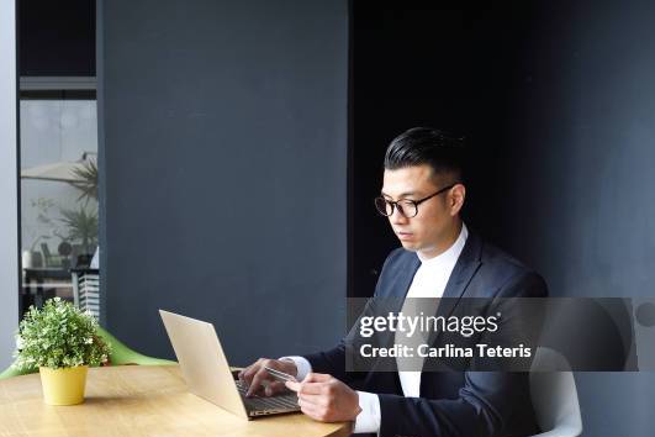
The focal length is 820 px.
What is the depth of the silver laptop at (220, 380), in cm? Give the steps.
Endpoints: (159, 310), (281, 415)
True size ≈ 40.1 cm
Size in the image = √((281 - 159)² + (415 - 310)²) = 161 px
Depth = focal length · true size / size in the image = 820 · 40.1 / 161 = 204.2 cm
